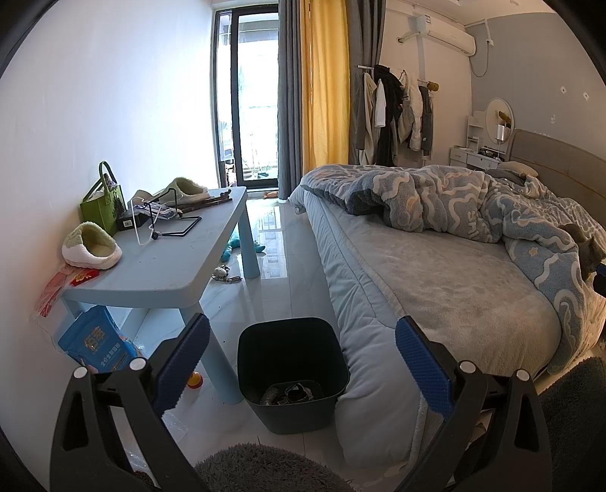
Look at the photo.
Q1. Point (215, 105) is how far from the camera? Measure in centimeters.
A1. Maybe 196.2 centimeters.

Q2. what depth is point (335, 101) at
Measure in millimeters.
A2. Somewhere near 1789 millimeters.

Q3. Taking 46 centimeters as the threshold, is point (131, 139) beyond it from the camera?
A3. yes

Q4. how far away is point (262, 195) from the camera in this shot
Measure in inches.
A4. About 93.8 inches from the camera.

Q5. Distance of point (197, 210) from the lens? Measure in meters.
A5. Maybe 0.738 meters.

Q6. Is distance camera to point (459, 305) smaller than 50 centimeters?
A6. yes

